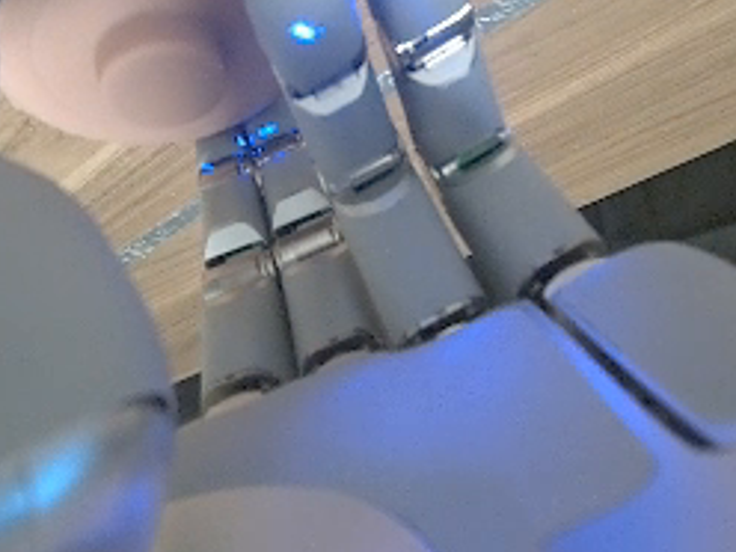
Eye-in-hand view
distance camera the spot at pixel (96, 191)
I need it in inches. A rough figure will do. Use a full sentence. Seen from the camera, the spot at pixel (96, 191) lies at a depth of 14 in.
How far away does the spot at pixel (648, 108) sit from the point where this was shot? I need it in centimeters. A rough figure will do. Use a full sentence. The spot at pixel (648, 108) is at a depth of 40 cm.
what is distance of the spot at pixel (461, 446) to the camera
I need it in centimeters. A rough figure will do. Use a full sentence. The distance between the lens and the spot at pixel (461, 446) is 7 cm.
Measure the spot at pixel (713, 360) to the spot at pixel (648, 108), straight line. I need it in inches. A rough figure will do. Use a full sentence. The Euclidean distance from the spot at pixel (713, 360) to the spot at pixel (648, 108) measures 15 in.
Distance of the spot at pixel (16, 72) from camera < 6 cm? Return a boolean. false
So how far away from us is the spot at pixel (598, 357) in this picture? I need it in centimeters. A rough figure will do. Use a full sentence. Measured from the camera, the spot at pixel (598, 357) is 7 cm away.
